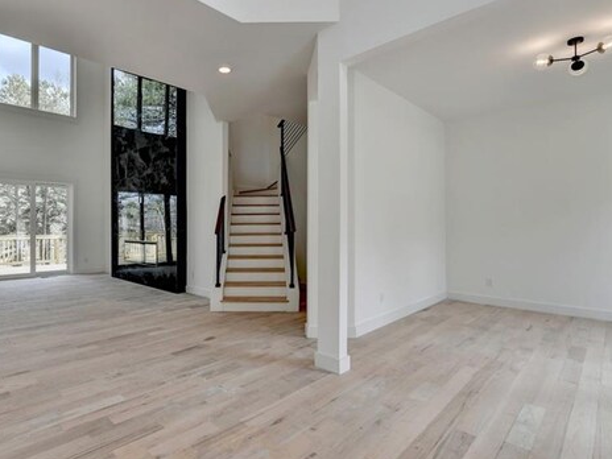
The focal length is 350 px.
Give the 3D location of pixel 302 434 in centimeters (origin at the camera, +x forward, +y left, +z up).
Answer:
(200, 3, -117)

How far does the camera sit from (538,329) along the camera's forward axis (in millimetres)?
4310

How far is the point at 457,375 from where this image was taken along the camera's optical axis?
9.61 feet

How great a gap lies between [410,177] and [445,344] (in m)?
2.28

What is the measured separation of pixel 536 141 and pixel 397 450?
487 centimetres

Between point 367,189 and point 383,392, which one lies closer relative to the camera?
point 383,392

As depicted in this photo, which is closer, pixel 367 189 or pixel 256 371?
pixel 256 371

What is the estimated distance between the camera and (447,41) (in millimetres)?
3200

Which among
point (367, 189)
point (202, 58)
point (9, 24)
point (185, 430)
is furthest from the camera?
point (367, 189)

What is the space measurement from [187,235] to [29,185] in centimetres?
462

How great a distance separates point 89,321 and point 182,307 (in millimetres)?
1231

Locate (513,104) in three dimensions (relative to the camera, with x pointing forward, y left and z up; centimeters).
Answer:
(523, -287, 175)

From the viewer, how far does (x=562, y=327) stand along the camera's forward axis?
14.4 feet

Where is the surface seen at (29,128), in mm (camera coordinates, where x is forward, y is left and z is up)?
(7378, 6404, 2335)

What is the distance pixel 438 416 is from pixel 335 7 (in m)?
3.12

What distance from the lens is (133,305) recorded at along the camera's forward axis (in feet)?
16.4

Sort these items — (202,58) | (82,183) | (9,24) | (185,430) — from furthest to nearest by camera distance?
(82,183) > (202,58) > (9,24) > (185,430)

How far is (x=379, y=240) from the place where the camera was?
4.31 m

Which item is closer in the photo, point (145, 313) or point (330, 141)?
point (330, 141)

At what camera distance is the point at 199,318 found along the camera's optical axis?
4384mm

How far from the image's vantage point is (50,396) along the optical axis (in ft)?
7.44

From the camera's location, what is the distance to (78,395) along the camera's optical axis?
2.31m

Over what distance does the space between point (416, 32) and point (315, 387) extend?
2.65 m
